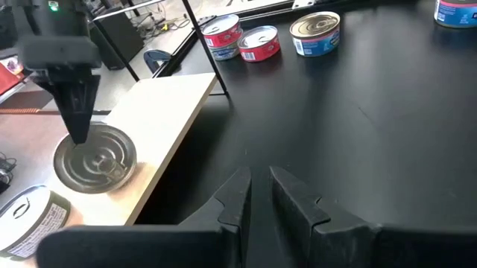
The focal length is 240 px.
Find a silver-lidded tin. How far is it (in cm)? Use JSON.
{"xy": [93, 164], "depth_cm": 29.8}
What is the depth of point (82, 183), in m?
0.289
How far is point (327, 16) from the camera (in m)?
0.445
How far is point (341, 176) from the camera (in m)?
0.271
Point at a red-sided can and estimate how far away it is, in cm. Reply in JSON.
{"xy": [258, 44], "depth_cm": 48.1}
